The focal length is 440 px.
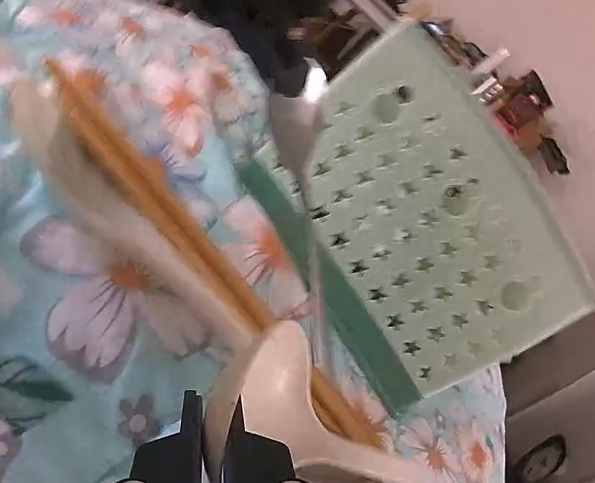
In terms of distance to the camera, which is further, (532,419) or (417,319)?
(532,419)

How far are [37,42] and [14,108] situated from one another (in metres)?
0.059

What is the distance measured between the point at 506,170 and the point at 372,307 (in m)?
0.090

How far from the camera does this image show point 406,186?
0.197 meters

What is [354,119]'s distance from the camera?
7.90 inches

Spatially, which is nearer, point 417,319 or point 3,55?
point 3,55

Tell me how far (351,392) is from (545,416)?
6.523 feet

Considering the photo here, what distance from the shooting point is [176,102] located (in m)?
0.214

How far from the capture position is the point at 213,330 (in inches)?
5.28

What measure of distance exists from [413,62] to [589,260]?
2.349 meters

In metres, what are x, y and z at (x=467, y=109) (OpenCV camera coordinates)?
(0.077, -0.060, 0.182)

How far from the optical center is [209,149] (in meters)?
0.205

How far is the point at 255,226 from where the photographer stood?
0.614ft

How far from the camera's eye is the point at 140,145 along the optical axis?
0.556ft

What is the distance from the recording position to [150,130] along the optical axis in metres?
0.181

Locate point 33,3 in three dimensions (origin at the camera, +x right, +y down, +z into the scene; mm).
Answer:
(-127, -130, 176)

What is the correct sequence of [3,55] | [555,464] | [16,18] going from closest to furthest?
[3,55], [16,18], [555,464]
